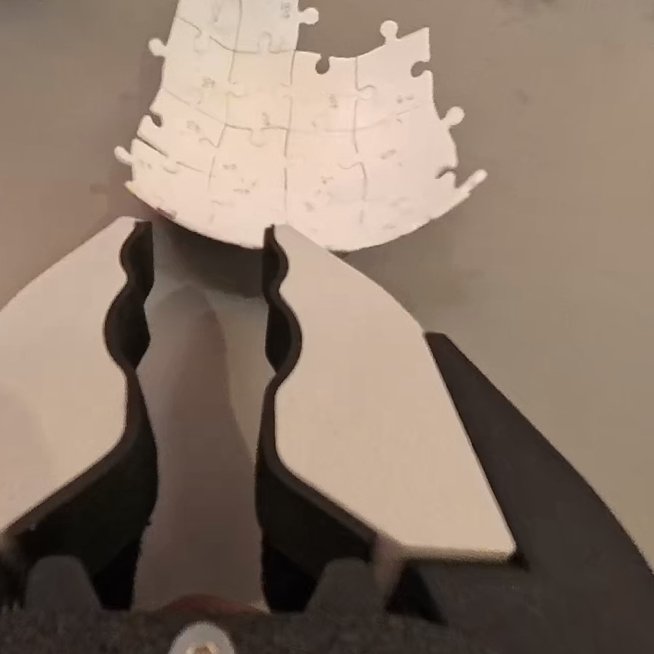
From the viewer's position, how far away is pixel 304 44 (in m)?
0.232

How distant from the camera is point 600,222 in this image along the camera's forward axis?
0.750ft

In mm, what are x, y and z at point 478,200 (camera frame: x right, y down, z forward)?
(52, -49, 220)

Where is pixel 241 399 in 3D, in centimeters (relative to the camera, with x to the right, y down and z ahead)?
(-2.9, 2.1, 17.3)

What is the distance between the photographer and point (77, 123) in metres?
0.193

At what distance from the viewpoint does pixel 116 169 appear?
0.624 ft

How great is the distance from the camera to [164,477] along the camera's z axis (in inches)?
6.26

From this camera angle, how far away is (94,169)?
0.188 m

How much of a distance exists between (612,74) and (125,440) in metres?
0.269

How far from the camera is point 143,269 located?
4.46 inches

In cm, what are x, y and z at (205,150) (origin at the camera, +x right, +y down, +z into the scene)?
(-4.4, -6.4, 18.7)

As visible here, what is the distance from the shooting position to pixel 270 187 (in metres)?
0.193

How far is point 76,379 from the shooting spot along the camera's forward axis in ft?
0.254
